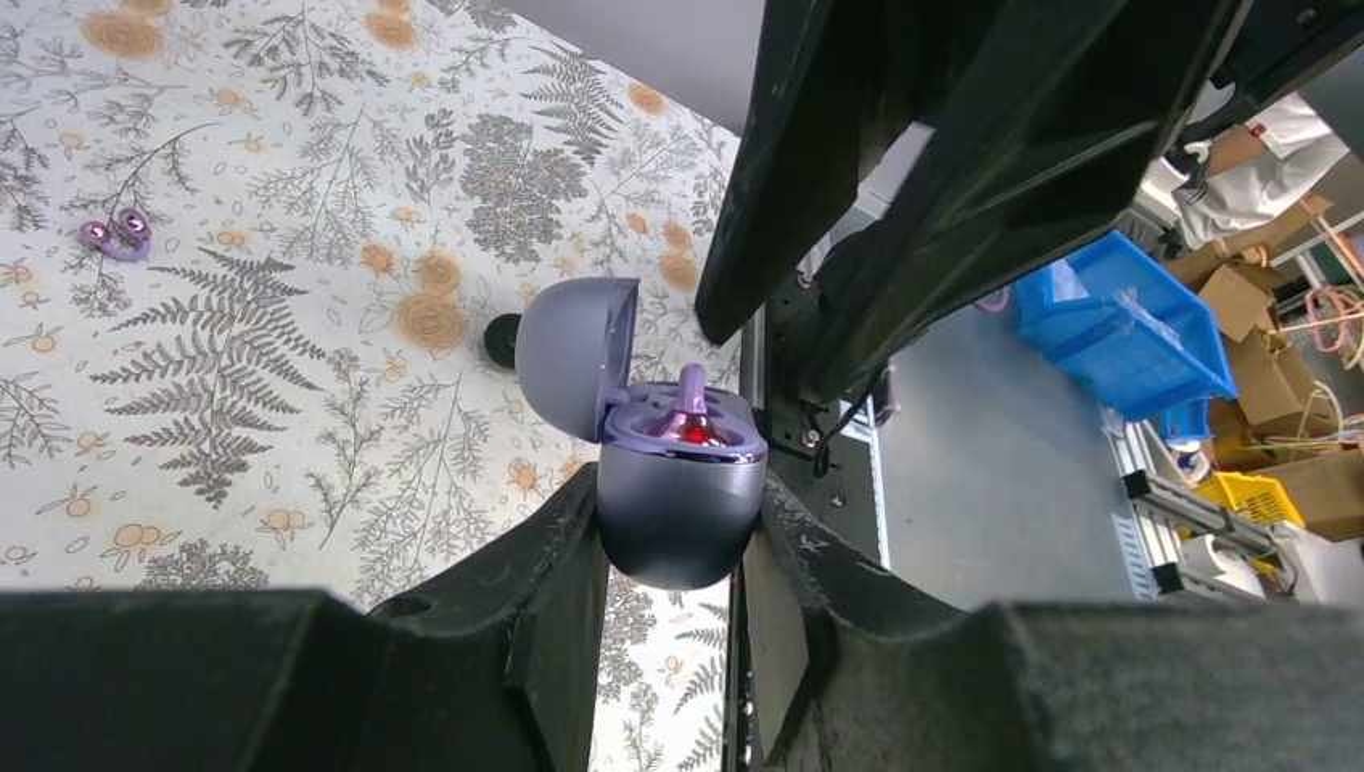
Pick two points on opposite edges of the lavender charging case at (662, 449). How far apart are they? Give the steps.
Actual size ≈ 5.4 cm
Edges: (574, 280), (727, 574)
Apparent size = √((727 − 574)² + (574 − 280)²) = 331 px
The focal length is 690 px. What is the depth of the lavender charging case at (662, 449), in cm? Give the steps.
Depth = focal length × actual size ÷ apparent size = 690 × 5.4 ÷ 331 = 11.3 cm
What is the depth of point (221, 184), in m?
0.42
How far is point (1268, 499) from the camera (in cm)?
248.0
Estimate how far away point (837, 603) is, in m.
0.07
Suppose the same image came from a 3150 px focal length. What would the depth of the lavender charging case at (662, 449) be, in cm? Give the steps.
Depth = focal length × actual size ÷ apparent size = 3150 × 5.4 ÷ 331 = 51.4 cm
